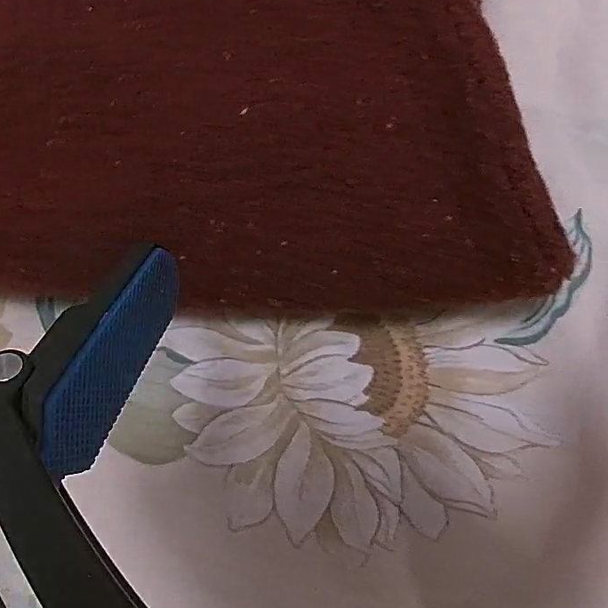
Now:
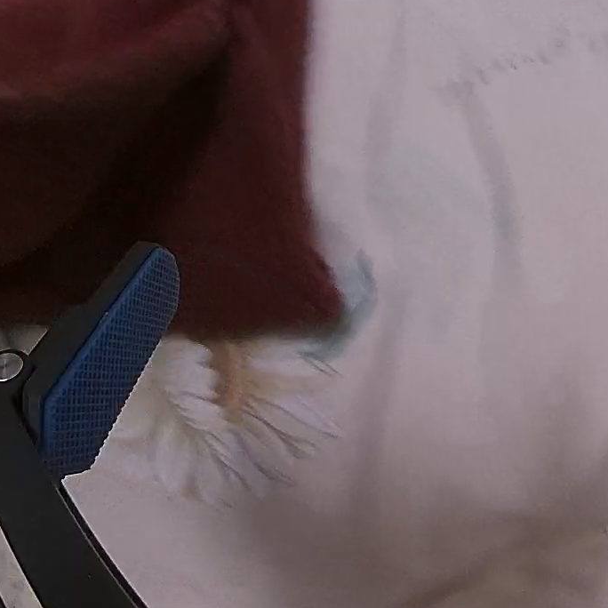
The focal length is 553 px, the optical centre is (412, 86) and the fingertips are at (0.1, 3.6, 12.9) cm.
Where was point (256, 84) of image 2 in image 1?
out of view
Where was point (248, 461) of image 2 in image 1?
[415, 486]
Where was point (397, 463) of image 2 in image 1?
out of view
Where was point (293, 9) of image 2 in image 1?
out of view
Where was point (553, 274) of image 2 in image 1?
out of view
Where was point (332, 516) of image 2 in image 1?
[534, 548]
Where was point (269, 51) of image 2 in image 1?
out of view
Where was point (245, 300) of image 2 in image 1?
[425, 269]
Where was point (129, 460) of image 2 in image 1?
[232, 488]
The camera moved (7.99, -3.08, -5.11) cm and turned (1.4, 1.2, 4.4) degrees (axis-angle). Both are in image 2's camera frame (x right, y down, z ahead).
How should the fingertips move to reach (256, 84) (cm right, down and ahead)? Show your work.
In image 1: out of view, so can't triangulate
Estimated depth ≈ 26.5 cm
Right of the camera ≈ -7.7 cm
Down from the camera ≈ -0.1 cm
Offset = (right, down, depth) − fingertips = (-7.7, -0.1, 26.5) − (0.1, 3.6, 12.9) = (-7.8, -3.7, 13.6) cm
Between the fingers? no
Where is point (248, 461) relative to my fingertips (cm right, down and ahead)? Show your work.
In image 1: (415, 486)
Lens distortion: too large to triangulate
Estimated depth ≈ 19.1 cm
Right of the camera ≈ -7.1 cm
Down from the camera ≈ 16.2 cm
Offset = (right, down, depth) − fingertips = (-7.1, 16.2, 19.1) − (0.1, 3.6, 12.9) = (-7.2, 12.6, 6.2) cm
Between the fingers? no
